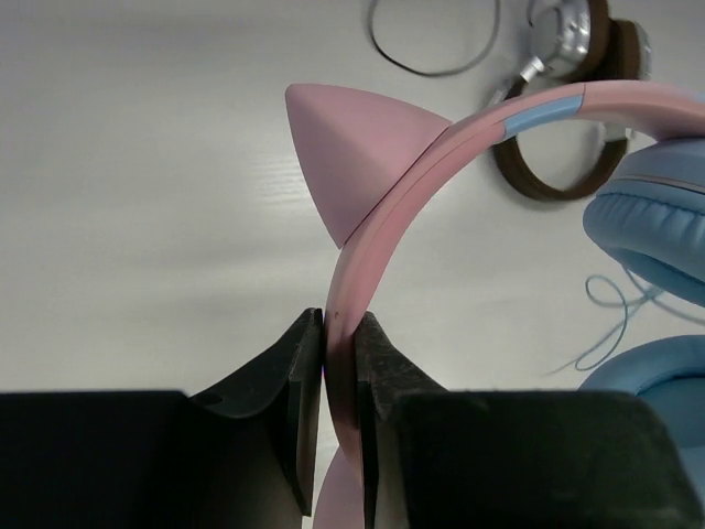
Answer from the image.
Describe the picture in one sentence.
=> A black gripper holds the headband of pink and blue headphones with cat ears above a pale surface, where a brown and silver pair of headphones also lies.
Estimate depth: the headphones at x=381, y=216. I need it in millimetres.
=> approx. 114 mm
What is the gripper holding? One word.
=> Headphones
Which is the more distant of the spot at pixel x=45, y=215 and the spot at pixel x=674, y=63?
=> the spot at pixel x=674, y=63
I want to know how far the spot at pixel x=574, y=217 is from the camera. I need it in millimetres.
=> approx. 472 mm
